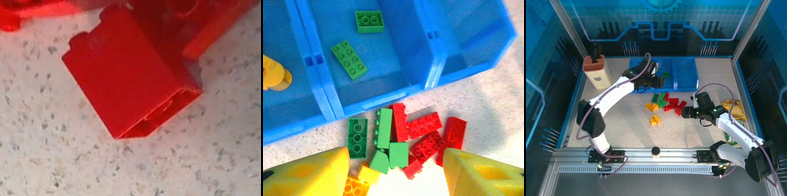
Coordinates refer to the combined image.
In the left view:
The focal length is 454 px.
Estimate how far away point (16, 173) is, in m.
0.209
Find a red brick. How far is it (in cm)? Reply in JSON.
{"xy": [134, 71], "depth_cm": 16.0}
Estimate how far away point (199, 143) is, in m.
0.184
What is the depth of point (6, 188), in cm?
21.1
